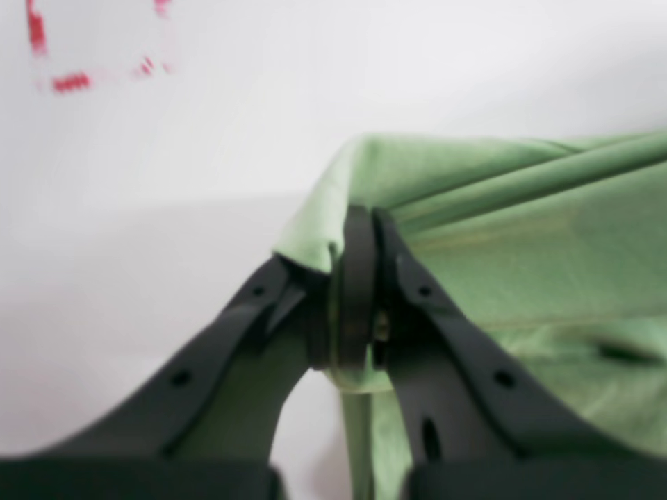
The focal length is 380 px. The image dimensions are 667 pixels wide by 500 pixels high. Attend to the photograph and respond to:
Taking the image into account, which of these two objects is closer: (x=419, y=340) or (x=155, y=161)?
(x=419, y=340)

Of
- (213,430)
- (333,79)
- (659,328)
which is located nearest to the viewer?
(213,430)

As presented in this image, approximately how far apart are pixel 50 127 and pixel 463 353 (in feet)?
0.838

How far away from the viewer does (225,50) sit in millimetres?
200

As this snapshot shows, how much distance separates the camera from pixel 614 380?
143 millimetres

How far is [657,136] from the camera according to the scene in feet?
0.505

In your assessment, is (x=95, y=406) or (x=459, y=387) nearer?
(x=459, y=387)

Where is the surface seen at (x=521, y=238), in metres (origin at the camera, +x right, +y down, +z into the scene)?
(0.076, -0.005, 0.150)

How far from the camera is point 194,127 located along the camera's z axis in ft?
0.665

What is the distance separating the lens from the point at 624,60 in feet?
0.537

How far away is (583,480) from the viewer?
39 mm

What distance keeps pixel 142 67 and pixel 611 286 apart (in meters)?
0.251

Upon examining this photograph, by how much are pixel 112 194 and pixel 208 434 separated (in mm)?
192

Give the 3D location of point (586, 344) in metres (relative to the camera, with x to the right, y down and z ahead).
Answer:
(0.103, 0.039, 0.149)

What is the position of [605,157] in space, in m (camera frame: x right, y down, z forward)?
(0.109, -0.037, 0.147)

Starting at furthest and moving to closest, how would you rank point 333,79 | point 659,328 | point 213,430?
point 333,79 → point 659,328 → point 213,430

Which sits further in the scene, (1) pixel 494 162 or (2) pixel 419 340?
(1) pixel 494 162

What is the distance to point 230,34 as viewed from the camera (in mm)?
200

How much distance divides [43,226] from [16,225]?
19mm

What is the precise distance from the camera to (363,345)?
10.0 cm

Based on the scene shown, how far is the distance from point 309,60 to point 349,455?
0.648ft

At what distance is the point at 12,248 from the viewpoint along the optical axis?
22.4cm

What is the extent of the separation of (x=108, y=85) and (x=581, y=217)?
0.807 ft
